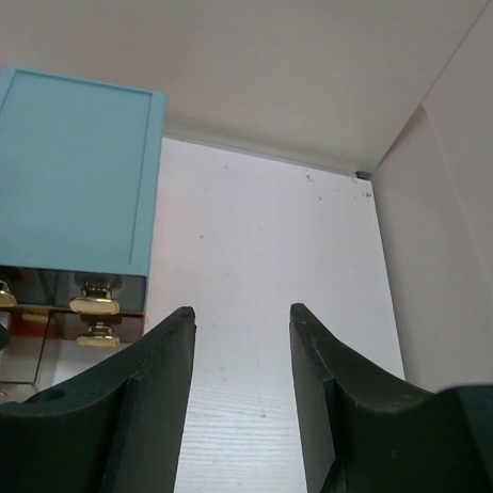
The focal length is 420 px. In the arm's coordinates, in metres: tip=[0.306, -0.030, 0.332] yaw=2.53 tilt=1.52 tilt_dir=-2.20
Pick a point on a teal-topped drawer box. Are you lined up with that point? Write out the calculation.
Teal-topped drawer box: at (49, 197)
Spot straight below the gripper: (170, 473)
Error right in the image ≈ -0.133 m
Error up in the image ≈ 0.177 m
Image right, in the arm's axes = (cos(yaw), sin(yaw)) = (cos(2.53), sin(2.53)) = (-0.819, 0.574)
Image up, in the arm's axes = (-sin(yaw), cos(yaw)) = (-0.574, -0.819)
Move = error right × image right + error up × image up = -0.133 × (-0.819, 0.574) + 0.177 × (-0.574, -0.819) = (0.007, -0.221) m
New position = tip + move = (0.306, -0.030) + (0.007, -0.221) = (0.313, -0.251) m
Length of the move = √(0.007² + (-0.221)²) = 0.221 m
Lined up (within 0.02 m)? 0.221 ≥ 0.02, so no
